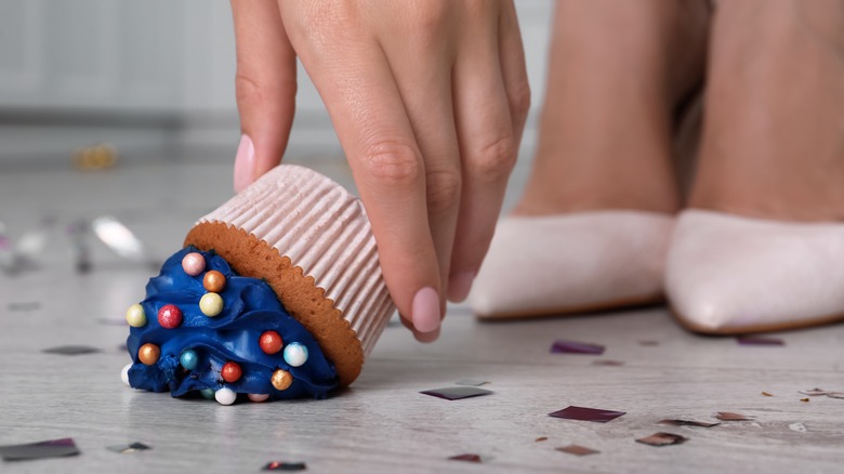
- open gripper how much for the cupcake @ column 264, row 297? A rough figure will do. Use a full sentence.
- Width-wise, the cupcake @ column 264, row 297 comes in at 8cm.
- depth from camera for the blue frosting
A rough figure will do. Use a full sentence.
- The distance between the lens and the blue frosting is 41cm.
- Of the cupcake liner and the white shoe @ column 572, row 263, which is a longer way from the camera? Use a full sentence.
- For the cupcake liner versus the white shoe @ column 572, row 263, the deeper object is the white shoe.
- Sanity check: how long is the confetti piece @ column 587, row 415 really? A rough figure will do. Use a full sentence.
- The real-world length of the confetti piece @ column 587, row 415 comes to approximately 2cm.
